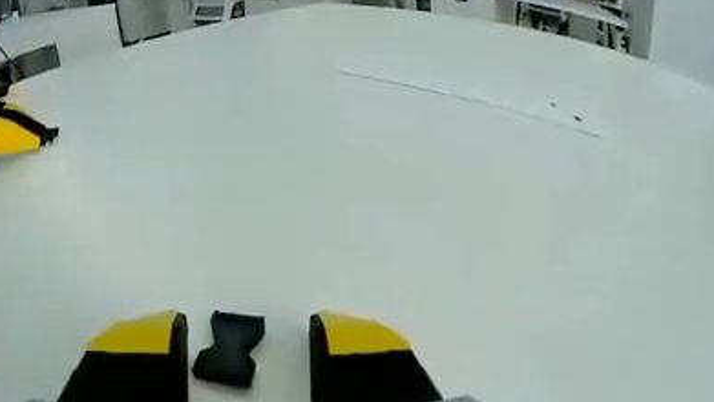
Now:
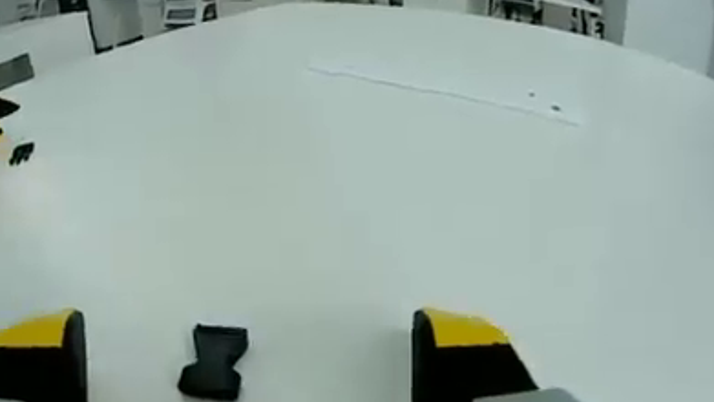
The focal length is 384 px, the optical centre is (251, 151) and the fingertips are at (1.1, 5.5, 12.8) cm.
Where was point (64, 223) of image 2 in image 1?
[90, 209]
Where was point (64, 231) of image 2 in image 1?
[90, 216]
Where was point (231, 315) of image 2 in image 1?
[246, 304]
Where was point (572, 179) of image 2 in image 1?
[590, 185]
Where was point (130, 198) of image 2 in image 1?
[157, 185]
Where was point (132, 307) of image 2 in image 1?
[151, 293]
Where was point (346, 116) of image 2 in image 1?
[374, 112]
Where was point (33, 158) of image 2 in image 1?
[57, 143]
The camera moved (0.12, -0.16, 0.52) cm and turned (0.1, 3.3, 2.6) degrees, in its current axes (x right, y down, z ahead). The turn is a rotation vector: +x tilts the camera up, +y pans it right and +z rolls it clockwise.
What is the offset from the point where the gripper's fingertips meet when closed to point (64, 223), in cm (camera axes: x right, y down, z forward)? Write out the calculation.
Same point in image 1: (90, 209)
Lens distortion: too large to triangulate
Depth ≈ 20.0 cm
Right of the camera ≈ -10.7 cm
Down from the camera ≈ 4.2 cm
Offset = (right, down, depth) − fingertips = (-10.7, 4.2, 20.0) − (1.1, 5.5, 12.8) = (-11.8, -1.3, 7.2) cm
Between the fingers? no
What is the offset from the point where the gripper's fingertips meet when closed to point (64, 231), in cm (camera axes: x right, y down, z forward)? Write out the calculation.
Same point in image 1: (90, 216)
Lens distortion: too large to triangulate
Depth ≈ 19.4 cm
Right of the camera ≈ -10.4 cm
Down from the camera ≈ 4.5 cm
Offset = (right, down, depth) − fingertips = (-10.4, 4.5, 19.4) − (1.1, 5.5, 12.8) = (-11.5, -1.0, 6.6) cm
Between the fingers? no
